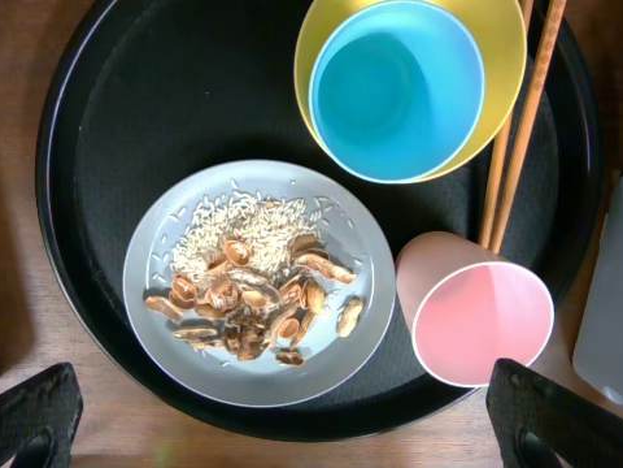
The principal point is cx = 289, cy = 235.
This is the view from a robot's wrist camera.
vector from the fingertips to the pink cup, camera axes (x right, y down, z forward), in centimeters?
(11.7, 0.7, 16.6)
